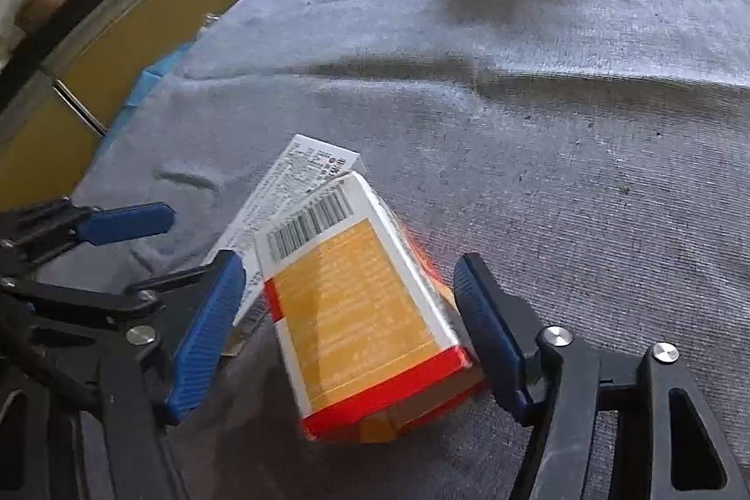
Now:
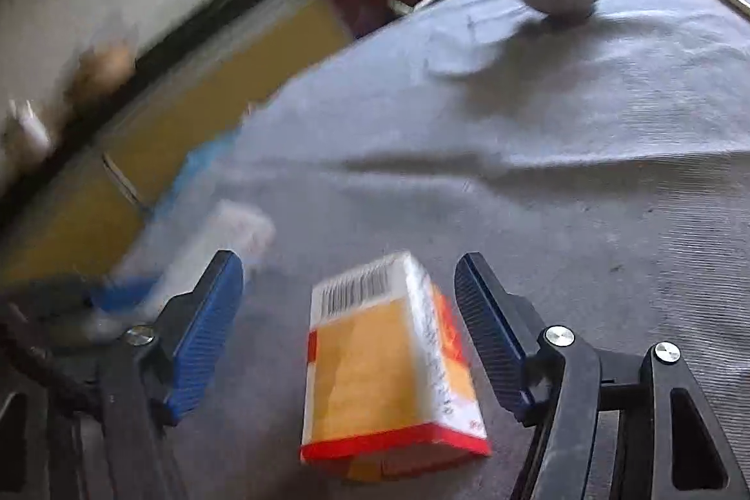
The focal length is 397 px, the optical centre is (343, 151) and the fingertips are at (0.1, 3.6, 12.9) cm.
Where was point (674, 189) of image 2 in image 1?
[683, 114]
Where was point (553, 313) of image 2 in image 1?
[560, 237]
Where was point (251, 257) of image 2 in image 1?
[215, 171]
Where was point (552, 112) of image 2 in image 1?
[546, 23]
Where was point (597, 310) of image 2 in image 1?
[608, 235]
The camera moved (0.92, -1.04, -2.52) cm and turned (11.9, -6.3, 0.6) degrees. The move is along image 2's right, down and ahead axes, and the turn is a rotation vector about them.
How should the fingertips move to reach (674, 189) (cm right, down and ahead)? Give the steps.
Match in image 1: (683, 114)
Lens distortion: too large to triangulate
Depth by eye ≈ 13.7 cm
Right of the camera ≈ 15.4 cm
Down from the camera ≈ 1.8 cm
Offset = (right, down, depth) − fingertips = (15.4, 1.8, 13.7) − (0.1, 3.6, 12.9) = (15.3, -1.8, 0.8) cm
Is that point where the fingertips would close? no
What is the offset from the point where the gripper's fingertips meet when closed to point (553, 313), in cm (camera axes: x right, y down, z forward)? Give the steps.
Match in image 1: (560, 237)
Lens distortion: large, but it mostly cancels out here
With the camera's turn undone = (560, 237) rotated by (-11.9, 6.3, -0.6) degrees = (641, 336)
Disparity in x = 641 − 553 = 88 px
Pixels from centre = 641 − 343 = 298 px
Depth = (focal length × move right − pixels from centre × move ahead) ÷ disparity = (397 × 0.92 − 298 × (-2.52)) ÷ 88 = (365.24 − (-750.96)) ÷ 88 = 1116.2 ÷ 88 = 12.7 cm
Right of the camera ≈ 8.0 cm
Down from the camera ≈ 6.2 cm
Offset = (right, down, depth) − fingertips = (8.0, 6.2, 12.7) − (0.1, 3.6, 12.9) = (7.9, 2.6, -0.2) cm
Is that point where the fingertips would close? no
